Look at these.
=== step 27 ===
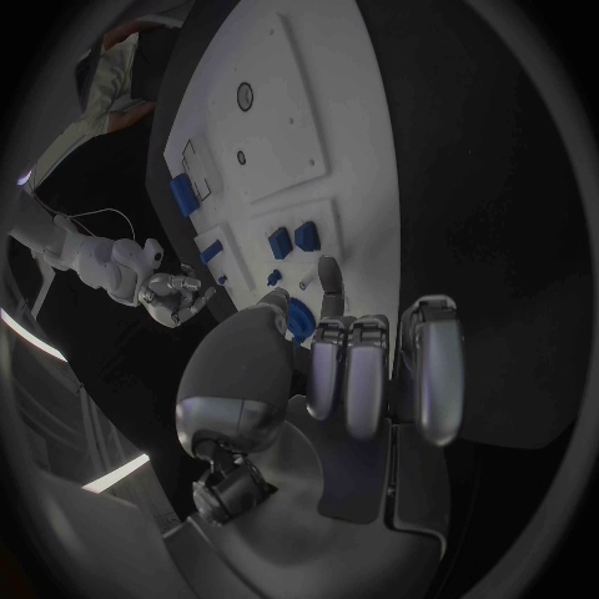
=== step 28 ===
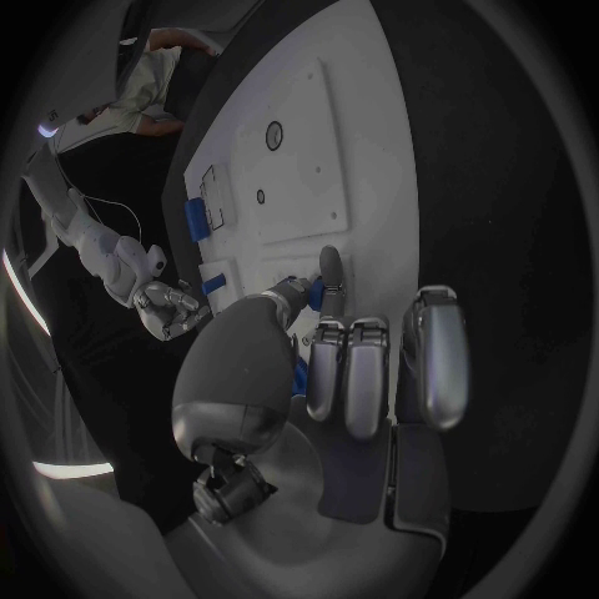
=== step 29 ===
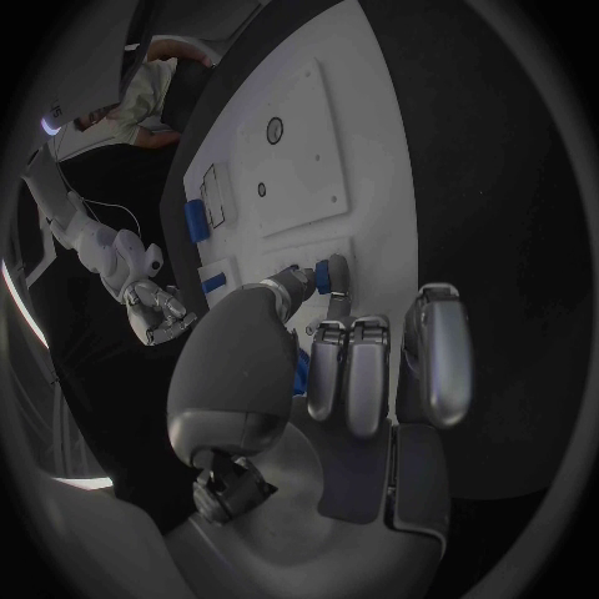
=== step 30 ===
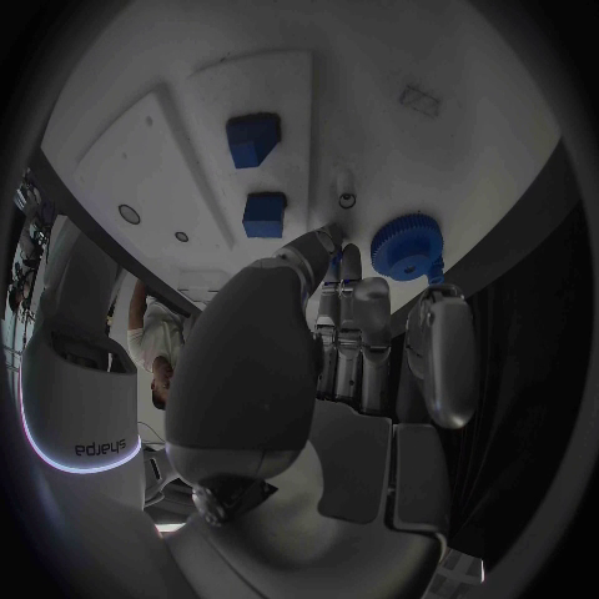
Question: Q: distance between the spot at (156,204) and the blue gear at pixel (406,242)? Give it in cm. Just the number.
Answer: 17.7

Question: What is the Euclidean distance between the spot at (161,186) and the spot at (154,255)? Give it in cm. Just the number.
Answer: 9.8

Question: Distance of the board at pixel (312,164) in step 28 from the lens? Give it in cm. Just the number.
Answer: 11.5

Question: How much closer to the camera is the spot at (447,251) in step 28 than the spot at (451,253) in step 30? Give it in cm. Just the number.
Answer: 3.3

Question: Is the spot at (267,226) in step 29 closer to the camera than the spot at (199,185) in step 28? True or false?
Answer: True.

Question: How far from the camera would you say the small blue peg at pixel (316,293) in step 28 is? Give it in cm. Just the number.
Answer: 13.5

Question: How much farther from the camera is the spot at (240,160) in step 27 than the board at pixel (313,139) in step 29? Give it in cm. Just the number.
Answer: 3.4

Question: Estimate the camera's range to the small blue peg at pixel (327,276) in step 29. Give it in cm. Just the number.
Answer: 13.1

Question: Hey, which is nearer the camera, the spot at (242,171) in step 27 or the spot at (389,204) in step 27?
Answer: spot at (389,204) in step 27

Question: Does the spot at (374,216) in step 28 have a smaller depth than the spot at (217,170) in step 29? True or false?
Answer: True.

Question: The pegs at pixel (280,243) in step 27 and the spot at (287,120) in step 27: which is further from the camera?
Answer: pegs at pixel (280,243) in step 27

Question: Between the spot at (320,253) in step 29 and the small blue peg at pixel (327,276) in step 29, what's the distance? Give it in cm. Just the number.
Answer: 2.4

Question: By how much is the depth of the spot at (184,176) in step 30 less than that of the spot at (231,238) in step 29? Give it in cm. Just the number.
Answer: 15.9

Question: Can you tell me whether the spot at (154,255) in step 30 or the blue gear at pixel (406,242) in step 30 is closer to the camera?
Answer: blue gear at pixel (406,242) in step 30

